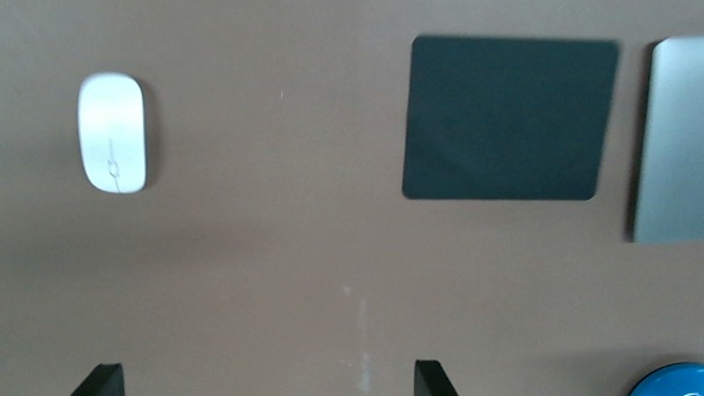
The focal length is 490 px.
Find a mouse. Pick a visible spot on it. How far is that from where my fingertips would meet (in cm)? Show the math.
Where the fingertips would meet: at (271, 370), depth ≈ 16.4 cm
Mouse: at (112, 98), depth ≈ 45.3 cm
Forward = object depth - fingertip depth = 45.3 - 16.4 = 28.9 cm
Right of the fingertips ≈ -16.6 cm
Down from the fingertips ≈ -14.3 cm
Straight-line distance = √(forward² + right² + down²) = √(28.9² + (-16.6)² + (-14.3)²) = 36.3 cm
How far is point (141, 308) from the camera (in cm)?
52.3
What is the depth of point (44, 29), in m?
0.444
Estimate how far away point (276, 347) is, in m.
0.544
